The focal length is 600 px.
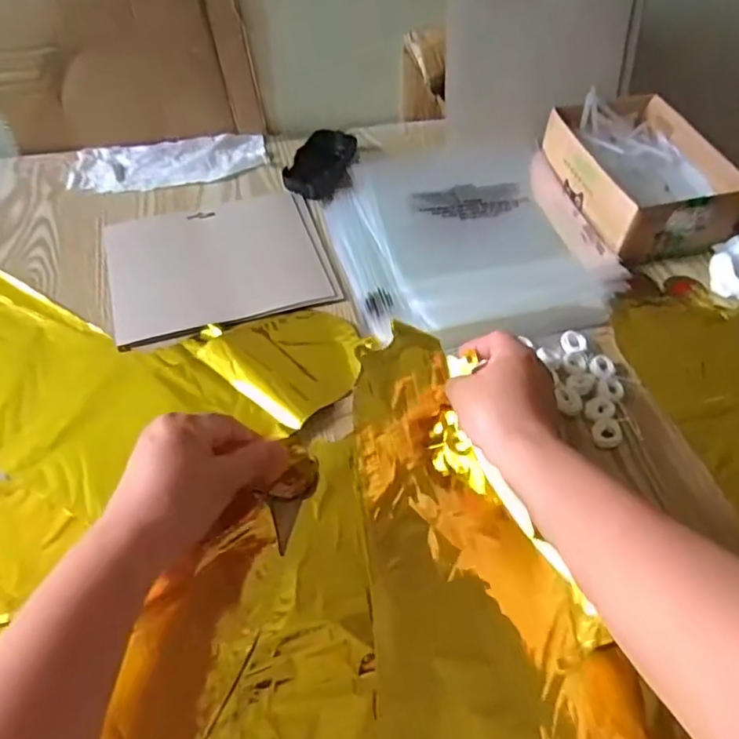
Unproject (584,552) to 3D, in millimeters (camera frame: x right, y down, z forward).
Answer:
(111, 95, 310)

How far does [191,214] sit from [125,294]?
12.5 centimetres

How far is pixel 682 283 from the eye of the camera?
1.917 ft

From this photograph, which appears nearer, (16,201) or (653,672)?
(653,672)

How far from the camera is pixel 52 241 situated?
603 millimetres

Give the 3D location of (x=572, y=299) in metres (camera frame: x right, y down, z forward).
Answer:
(0.185, -0.064, 0.544)

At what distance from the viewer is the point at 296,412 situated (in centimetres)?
46.6

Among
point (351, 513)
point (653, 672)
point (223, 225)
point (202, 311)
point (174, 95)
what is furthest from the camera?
point (174, 95)

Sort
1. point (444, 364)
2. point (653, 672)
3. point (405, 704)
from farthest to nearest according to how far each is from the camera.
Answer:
point (444, 364) → point (405, 704) → point (653, 672)

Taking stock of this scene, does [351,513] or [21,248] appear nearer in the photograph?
[351,513]

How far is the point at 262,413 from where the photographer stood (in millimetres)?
466

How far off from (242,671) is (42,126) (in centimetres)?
63.5

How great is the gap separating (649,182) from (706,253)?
0.304 ft

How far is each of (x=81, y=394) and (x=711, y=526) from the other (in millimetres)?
484

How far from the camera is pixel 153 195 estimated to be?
0.652 meters

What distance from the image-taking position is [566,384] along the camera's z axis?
484mm

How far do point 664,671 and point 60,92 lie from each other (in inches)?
30.03

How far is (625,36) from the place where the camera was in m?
0.654

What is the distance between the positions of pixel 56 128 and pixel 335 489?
55.6 cm

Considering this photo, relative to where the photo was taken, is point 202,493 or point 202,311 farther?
point 202,311

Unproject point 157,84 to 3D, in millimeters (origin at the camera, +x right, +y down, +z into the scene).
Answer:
(-242, -326, 681)

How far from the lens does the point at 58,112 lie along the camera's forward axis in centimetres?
67.7

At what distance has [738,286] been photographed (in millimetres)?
551
